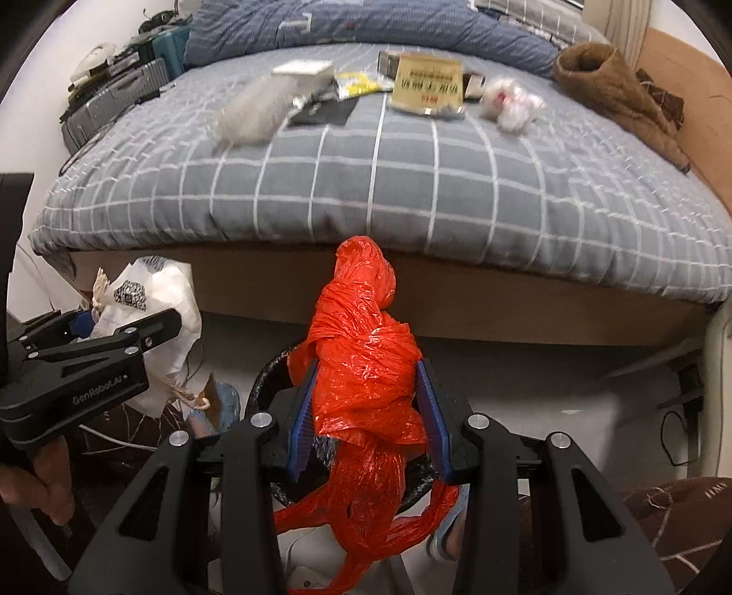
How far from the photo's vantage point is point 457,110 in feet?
0.776

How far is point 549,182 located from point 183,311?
311 mm

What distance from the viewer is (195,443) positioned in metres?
0.062

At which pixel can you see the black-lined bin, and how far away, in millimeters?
(270, 371), 381 millimeters

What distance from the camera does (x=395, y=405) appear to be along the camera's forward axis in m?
0.104

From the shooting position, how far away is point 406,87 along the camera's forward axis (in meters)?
0.224

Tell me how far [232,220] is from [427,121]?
0.205 metres

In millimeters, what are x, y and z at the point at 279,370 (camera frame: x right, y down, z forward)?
(-138, 108, 395)

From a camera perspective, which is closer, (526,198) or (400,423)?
(400,423)

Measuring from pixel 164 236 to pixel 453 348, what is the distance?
62.7 cm

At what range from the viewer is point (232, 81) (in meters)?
0.402

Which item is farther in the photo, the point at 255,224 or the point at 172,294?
the point at 255,224

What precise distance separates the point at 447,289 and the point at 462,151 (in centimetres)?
15.1

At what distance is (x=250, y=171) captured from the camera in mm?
215

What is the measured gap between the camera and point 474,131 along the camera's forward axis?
22.7 cm

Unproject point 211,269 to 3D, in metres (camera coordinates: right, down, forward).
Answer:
(-0.207, -0.038, 0.320)

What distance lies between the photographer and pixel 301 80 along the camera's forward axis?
286 millimetres

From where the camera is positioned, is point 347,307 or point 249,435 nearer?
point 249,435

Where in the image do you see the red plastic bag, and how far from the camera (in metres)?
[362,366], 0.105 metres
